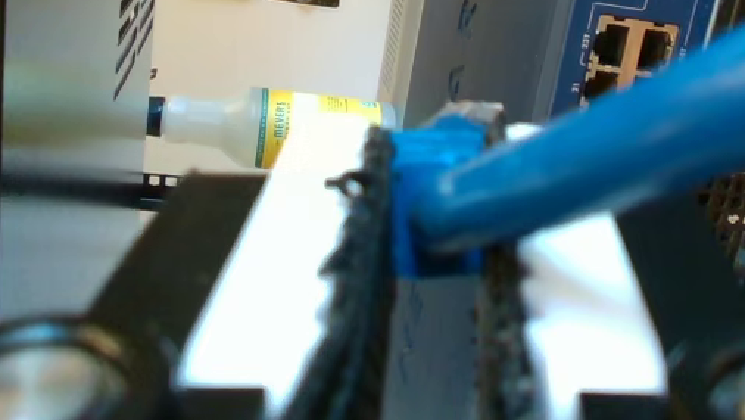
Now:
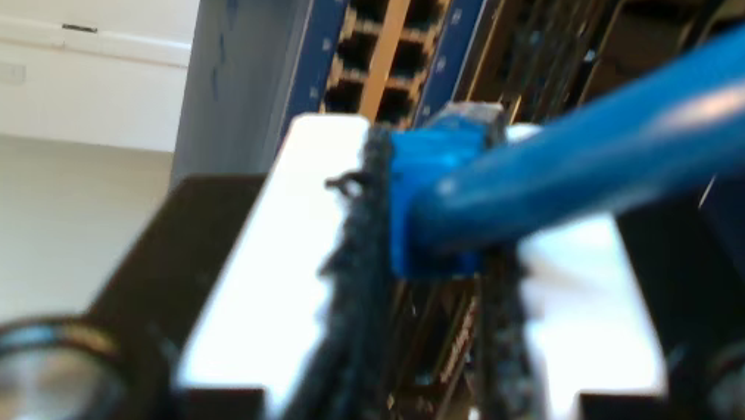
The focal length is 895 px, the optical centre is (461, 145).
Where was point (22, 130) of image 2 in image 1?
hidden
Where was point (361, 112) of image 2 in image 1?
hidden
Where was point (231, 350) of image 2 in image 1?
on the gripper
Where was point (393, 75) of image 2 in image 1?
hidden
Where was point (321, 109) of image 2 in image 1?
hidden
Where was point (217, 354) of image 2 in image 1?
on the gripper
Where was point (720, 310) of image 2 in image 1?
on the gripper
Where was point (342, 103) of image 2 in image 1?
hidden
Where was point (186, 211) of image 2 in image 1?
on the gripper
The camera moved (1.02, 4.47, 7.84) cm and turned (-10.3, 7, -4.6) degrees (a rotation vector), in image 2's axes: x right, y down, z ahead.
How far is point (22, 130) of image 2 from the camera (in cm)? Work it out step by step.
Match in image 1: hidden, so can't triangulate
Depth by eye ≈ 284.7 cm
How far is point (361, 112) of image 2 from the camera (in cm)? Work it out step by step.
Match in image 1: hidden, so can't triangulate
Depth by eye ≈ 23.8 cm
